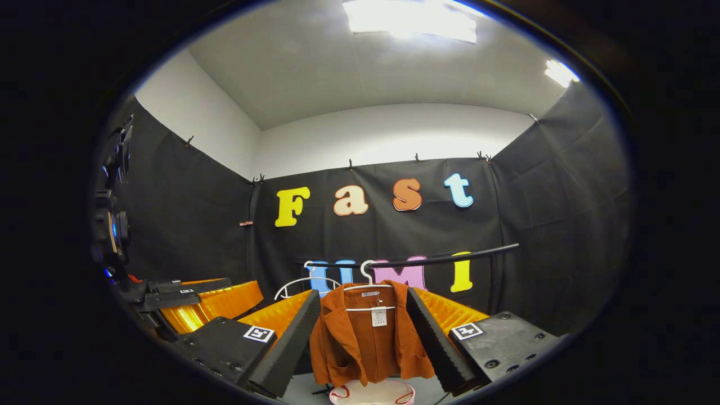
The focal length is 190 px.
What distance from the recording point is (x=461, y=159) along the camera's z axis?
123.1 centimetres

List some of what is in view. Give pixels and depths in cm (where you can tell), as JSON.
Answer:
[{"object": "rust-orange jacket", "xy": [369, 336], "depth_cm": 45.6}, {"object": "white hanger", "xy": [369, 277]}, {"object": "black rail", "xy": [438, 259], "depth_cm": 39.0}]

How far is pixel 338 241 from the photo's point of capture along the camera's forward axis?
3.633 feet

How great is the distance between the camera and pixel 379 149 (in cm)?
165.0

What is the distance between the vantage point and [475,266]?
91.4 cm

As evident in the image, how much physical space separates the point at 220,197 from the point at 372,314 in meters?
1.11

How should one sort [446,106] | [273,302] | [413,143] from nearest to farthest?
[273,302]
[413,143]
[446,106]

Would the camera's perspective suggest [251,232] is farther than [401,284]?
Yes

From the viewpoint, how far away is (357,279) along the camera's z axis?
3.340ft

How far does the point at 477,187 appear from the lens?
111.8 cm

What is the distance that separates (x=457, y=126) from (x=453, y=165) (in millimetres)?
964

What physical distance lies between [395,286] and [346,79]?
214.4 cm

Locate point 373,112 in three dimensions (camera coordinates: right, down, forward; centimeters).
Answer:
(14.9, -130.7, 189.9)

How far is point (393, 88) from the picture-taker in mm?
1670

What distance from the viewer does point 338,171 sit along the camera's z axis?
1.27 metres

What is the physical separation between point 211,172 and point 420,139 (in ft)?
6.04

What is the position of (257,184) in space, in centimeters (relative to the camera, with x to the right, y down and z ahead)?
(-82.7, -20.8, 125.5)

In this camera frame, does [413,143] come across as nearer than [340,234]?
No
